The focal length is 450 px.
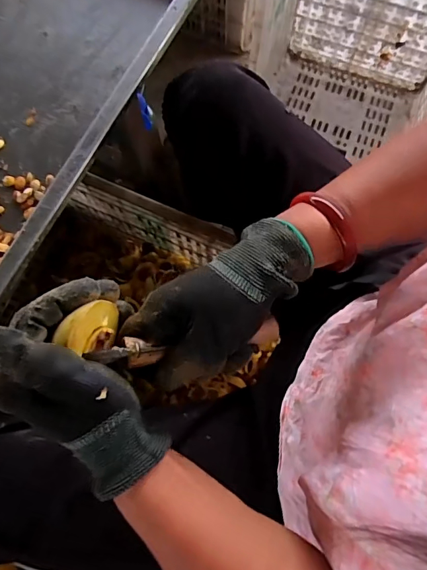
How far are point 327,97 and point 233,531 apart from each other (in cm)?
95.3

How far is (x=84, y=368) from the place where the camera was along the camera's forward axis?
259 millimetres

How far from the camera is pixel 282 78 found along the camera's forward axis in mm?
988

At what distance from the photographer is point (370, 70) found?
981mm

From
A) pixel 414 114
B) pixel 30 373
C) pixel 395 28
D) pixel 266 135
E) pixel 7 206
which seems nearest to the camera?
pixel 30 373

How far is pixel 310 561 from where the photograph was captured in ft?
0.997

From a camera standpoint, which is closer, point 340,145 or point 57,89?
point 57,89

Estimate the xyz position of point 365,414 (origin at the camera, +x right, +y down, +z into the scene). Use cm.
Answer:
(10.7, 9.0, 32.6)

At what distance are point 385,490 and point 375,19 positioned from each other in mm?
928

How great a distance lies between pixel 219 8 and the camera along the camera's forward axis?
0.953 metres

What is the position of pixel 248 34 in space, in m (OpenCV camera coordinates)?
(0.083, -0.590, 1.019)

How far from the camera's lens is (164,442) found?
29.1cm

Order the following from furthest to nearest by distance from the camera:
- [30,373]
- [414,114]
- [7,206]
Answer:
1. [414,114]
2. [7,206]
3. [30,373]

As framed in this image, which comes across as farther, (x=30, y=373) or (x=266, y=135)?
(x=266, y=135)

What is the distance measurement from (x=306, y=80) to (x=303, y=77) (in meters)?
0.011

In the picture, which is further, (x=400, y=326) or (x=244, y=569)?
(x=400, y=326)

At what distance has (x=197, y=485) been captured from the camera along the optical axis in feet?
0.965

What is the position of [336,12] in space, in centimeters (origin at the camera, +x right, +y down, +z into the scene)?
(25.2, -55.9, 89.0)

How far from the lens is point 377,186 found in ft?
1.050

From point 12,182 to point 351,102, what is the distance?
0.773 meters

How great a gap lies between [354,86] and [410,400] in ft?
3.029

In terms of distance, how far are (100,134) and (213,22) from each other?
673 millimetres

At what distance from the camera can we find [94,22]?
59.9cm
